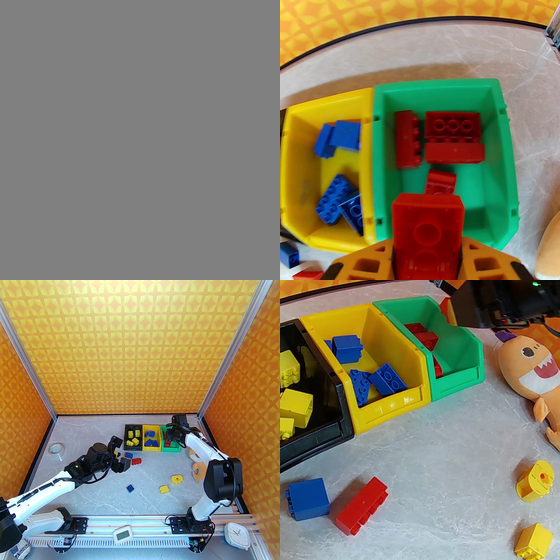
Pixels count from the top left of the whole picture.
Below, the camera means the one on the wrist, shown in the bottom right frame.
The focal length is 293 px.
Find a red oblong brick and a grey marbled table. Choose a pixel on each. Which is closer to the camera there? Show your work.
Red oblong brick: pixel (362, 506), depth ≈ 28.8 cm
Grey marbled table: pixel (449, 471), depth ≈ 38.1 cm
Depths: 28.8 < 38.1
Closer to the camera: red oblong brick
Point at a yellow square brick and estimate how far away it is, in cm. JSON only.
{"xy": [533, 542], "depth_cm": 32.7}
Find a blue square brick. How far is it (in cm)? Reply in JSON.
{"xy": [307, 499], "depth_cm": 27.2}
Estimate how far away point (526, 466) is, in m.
0.432
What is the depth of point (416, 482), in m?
0.358
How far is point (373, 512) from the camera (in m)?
0.297
